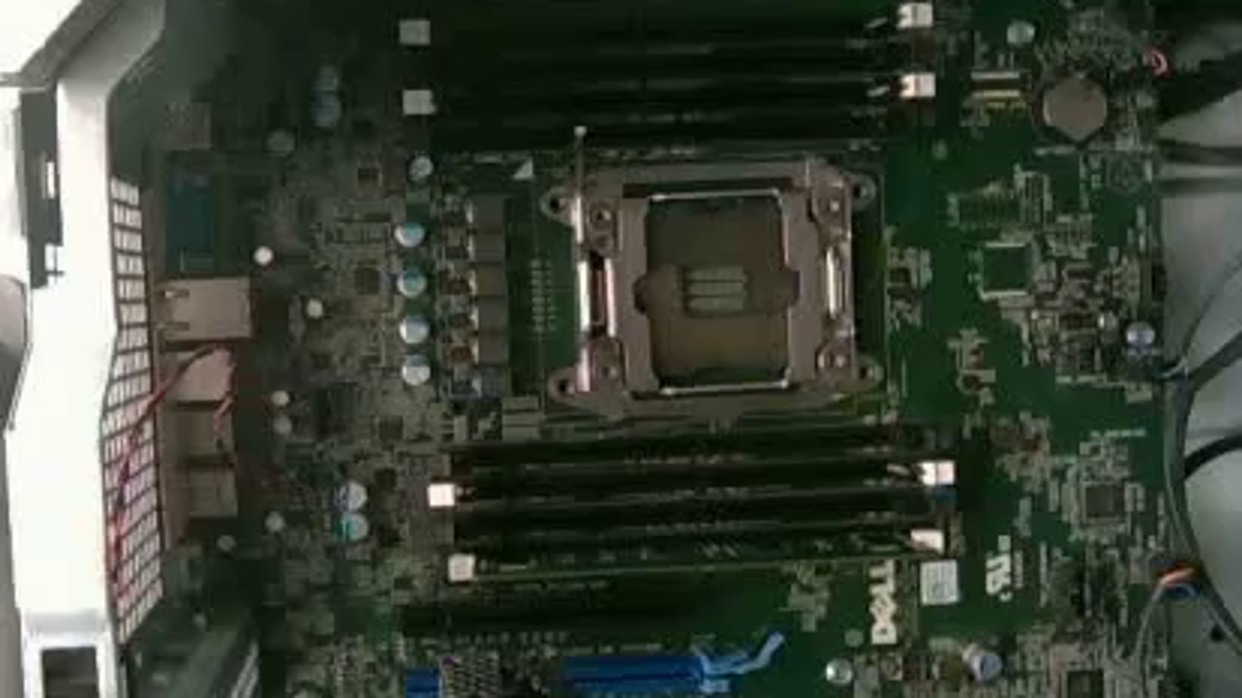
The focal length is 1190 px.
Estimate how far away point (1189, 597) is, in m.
0.357
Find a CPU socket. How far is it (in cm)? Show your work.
Location: (711, 266)
Opposite edges: (578, 293), (849, 284)
Size in pixels = √((849 − 578)² + (293 − 284)²) = 271 px
Real size ≈ 8.2 cm
Distance = focal length × real size / size in pixels = 1190 × 8.2 / 271 = 36.0 cm
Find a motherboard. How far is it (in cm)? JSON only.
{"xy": [666, 365], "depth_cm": 35.9}
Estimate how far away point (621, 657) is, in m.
0.362
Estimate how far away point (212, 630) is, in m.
0.322
